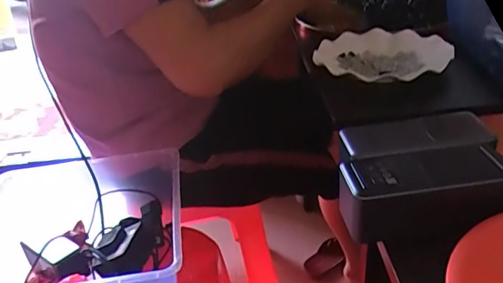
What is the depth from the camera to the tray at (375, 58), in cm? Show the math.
Edges: (312, 55), (454, 55)
Physical span across the line of sight ~ 20.6 cm
Apparent span = 454 - 312 = 142 px
Focal length ~ 480 px
Depth = focal length * physical span / apparent span = 480 * 20.6 / 142 = 69.6 cm
